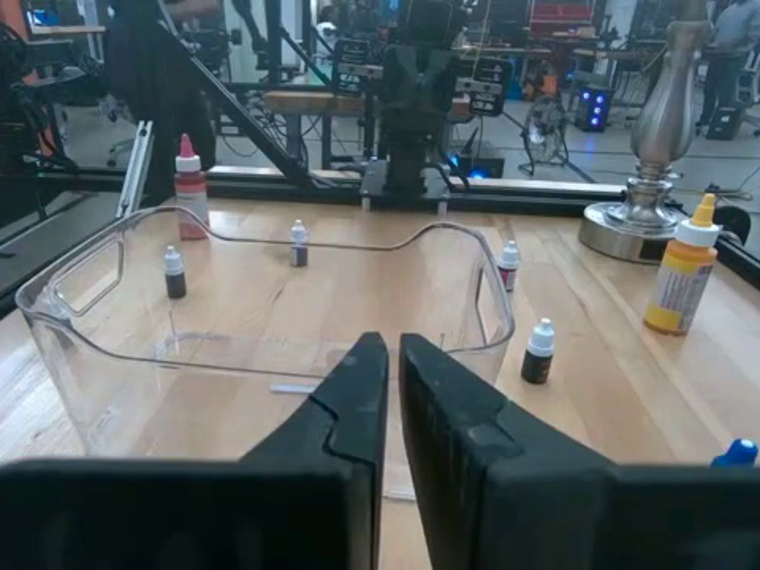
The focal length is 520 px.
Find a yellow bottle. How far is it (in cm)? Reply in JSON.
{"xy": [689, 260], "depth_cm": 40.8}
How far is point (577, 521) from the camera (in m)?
0.04
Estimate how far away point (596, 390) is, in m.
0.36
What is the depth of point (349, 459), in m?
0.06
